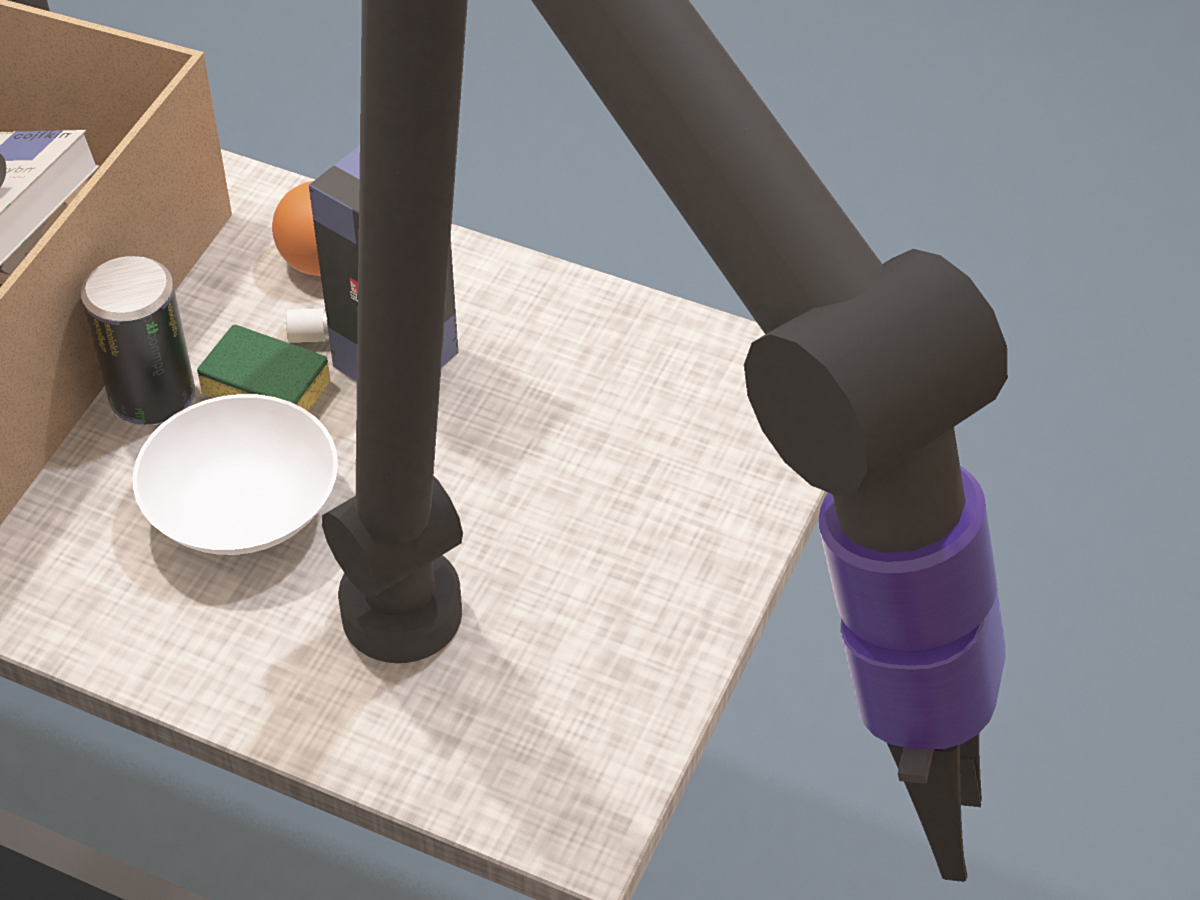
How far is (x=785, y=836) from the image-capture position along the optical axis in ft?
7.044

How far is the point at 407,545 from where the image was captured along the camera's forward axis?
4.365 ft

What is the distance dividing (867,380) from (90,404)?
0.991 meters

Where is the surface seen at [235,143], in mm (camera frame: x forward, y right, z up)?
(2863, -513, 431)

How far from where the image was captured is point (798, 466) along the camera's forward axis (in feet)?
2.437

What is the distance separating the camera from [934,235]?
108.26 inches

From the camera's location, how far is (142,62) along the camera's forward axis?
1.600m

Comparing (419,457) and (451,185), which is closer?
(451,185)

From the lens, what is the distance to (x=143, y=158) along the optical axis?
5.027 feet

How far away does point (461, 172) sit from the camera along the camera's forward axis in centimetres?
282.7

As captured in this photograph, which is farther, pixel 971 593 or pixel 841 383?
pixel 971 593

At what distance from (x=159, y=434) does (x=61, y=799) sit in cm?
82.1

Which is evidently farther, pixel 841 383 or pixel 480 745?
pixel 480 745

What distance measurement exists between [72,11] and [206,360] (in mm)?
1686

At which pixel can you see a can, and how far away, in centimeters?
(138, 339), 147.5 centimeters

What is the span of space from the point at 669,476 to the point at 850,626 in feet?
2.357

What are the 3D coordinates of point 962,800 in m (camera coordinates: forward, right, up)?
(0.938, 0.167, -0.162)

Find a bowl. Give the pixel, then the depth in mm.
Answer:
[235, 473], 1514 mm

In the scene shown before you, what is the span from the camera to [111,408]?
5.098 ft
